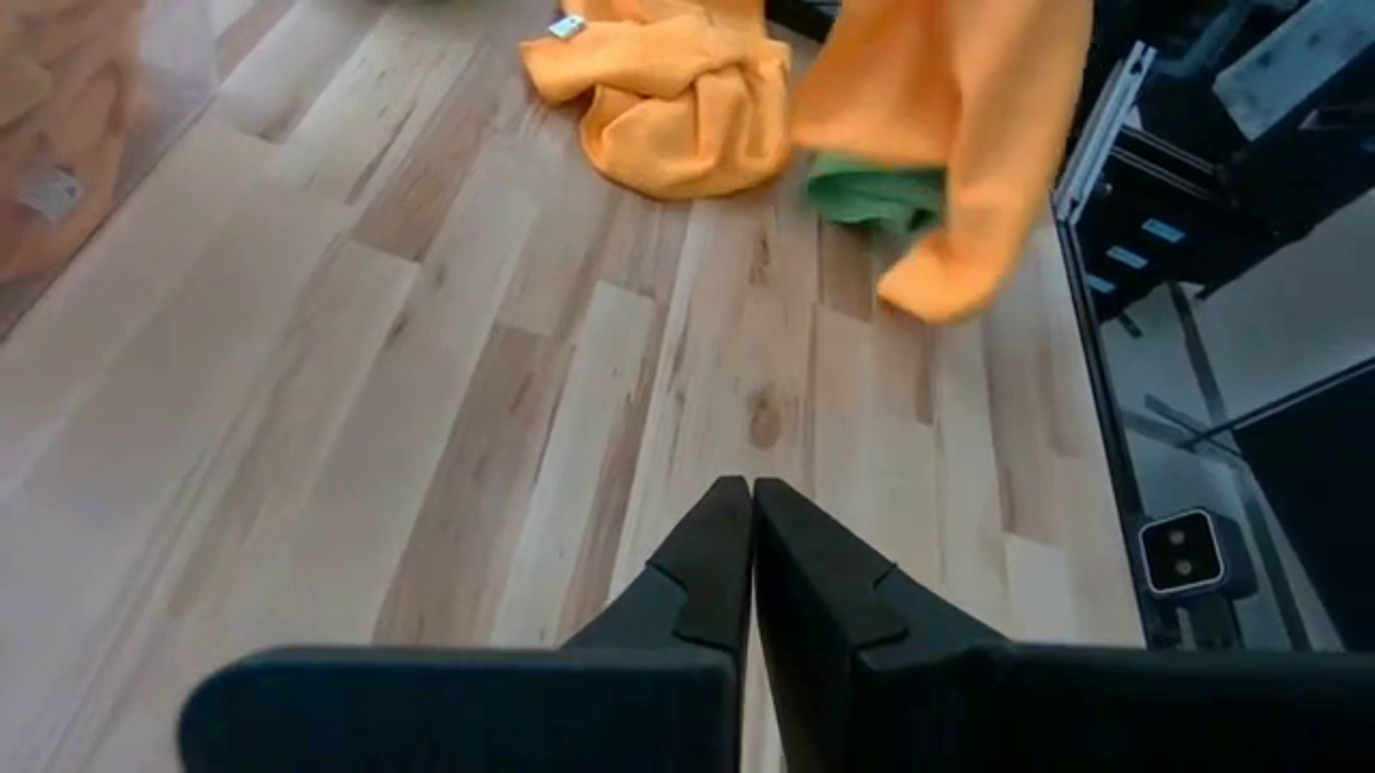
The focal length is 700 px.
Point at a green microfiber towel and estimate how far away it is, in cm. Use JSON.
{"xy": [862, 192], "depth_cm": 46.6}
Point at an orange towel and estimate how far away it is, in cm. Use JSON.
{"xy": [937, 86], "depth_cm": 39.2}
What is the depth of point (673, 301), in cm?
40.5
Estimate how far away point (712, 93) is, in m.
0.446
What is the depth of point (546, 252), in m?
0.390
